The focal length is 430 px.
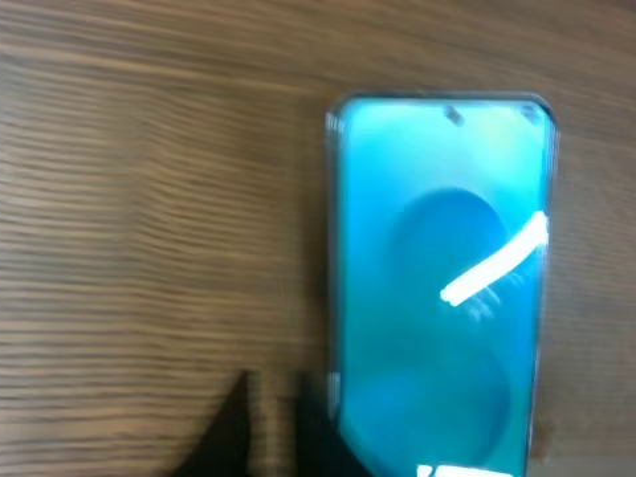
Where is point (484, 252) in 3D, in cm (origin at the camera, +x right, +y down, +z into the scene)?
(4.9, 0.4, 13.2)

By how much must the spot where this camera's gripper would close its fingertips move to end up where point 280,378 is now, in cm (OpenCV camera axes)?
(-0.1, 0.7, 3.1)

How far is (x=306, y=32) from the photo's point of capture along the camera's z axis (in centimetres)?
11.5

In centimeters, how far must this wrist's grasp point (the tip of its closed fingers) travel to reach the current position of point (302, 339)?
3.2

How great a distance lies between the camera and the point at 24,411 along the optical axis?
102 millimetres

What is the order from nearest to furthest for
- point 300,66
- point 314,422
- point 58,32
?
point 314,422
point 58,32
point 300,66

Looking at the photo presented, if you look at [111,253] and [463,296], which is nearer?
[111,253]

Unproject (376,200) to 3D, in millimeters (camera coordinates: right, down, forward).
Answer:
(16, -10, 120)

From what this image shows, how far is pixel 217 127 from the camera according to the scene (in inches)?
4.33

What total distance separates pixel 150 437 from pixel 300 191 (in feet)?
0.262

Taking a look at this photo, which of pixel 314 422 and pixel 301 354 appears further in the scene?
pixel 301 354

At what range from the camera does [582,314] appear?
163mm

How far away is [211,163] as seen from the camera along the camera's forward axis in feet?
0.363

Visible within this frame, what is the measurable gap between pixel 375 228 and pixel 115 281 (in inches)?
2.77

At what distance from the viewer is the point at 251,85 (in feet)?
0.366

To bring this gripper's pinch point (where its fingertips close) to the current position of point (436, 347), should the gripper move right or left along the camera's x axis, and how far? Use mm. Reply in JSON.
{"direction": "right", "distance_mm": 45}

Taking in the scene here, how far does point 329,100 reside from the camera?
12.0cm

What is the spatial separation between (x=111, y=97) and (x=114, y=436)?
0.291 ft

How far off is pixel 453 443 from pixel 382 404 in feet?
0.098

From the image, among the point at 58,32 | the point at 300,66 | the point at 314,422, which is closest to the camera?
the point at 314,422

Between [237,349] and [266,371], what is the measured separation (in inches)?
0.45

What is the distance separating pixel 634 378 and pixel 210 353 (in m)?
0.165

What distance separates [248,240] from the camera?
11.7cm

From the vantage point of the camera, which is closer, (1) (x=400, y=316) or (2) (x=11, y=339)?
(2) (x=11, y=339)

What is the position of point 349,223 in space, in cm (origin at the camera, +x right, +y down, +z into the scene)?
(0.8, -0.4, 11.8)

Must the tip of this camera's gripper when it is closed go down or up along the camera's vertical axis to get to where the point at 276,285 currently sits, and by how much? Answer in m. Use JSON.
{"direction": "up", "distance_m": 0.021}

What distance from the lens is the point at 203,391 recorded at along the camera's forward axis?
0.386 ft
